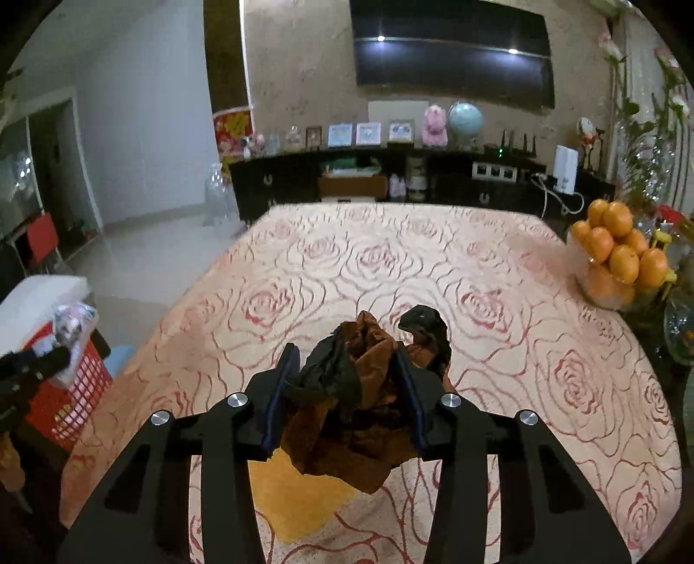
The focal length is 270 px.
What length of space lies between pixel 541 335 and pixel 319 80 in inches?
69.16

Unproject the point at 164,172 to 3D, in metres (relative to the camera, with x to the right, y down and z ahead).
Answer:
(-1.632, -1.024, 1.862)

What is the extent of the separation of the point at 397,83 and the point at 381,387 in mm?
1593

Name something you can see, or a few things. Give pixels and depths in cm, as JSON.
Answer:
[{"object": "tabletop", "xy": [477, 282], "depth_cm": 31.9}, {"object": "brown-black wrapper", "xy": [360, 390], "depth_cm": 8.9}]

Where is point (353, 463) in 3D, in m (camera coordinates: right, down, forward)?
(0.004, 0.069, 0.088)

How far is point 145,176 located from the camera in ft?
6.25

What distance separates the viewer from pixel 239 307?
0.31 meters

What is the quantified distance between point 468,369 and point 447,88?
5.098 feet

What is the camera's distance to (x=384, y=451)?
90 millimetres

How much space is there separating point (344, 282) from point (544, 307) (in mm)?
263

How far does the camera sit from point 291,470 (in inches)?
5.97

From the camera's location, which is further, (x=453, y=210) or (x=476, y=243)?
(x=453, y=210)

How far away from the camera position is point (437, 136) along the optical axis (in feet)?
3.54

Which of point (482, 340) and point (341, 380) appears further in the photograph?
point (482, 340)

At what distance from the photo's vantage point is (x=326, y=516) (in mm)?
125

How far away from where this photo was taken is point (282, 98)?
140.6 cm

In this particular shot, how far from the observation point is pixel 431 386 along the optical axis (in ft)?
0.28

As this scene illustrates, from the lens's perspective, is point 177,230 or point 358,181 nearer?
point 358,181
